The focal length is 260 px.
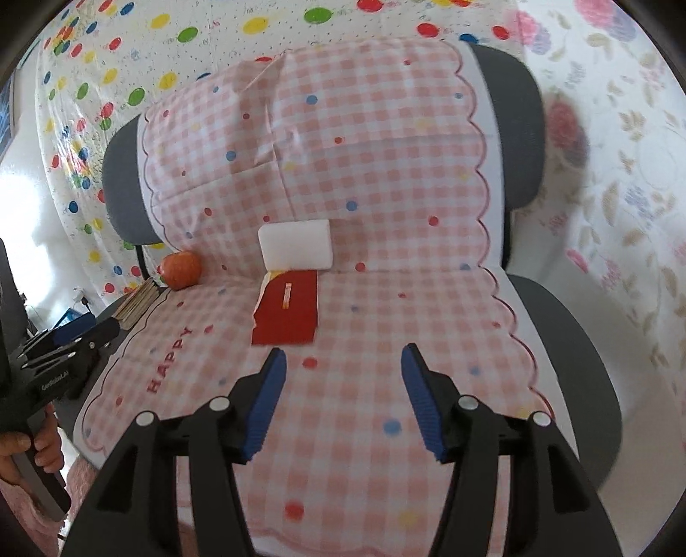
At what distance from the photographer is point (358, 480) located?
0.536 ft

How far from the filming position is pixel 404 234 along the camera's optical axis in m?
0.37

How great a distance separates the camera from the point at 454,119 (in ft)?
0.88

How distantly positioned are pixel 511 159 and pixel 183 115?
1.630 ft

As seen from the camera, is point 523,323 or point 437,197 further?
point 437,197

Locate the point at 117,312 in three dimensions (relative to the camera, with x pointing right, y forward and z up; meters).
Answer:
(-0.412, 0.355, -0.043)

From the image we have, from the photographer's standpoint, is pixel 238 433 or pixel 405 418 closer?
pixel 238 433

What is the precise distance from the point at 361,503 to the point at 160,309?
0.42m

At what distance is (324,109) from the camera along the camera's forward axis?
0.29 meters

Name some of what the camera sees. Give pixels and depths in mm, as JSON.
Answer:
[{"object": "red packet", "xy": [286, 315], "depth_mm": 308}]

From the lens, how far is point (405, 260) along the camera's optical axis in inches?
15.02

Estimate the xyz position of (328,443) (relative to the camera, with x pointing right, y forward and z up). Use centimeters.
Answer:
(-1.1, 19.1, -12.6)

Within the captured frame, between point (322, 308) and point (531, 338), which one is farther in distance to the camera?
point (322, 308)

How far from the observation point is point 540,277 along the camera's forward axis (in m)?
0.54

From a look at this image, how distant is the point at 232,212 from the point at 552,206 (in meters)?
0.66

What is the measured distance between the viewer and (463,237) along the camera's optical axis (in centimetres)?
34.9

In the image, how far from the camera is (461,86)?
246 millimetres

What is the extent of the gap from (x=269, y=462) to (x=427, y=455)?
0.13 m
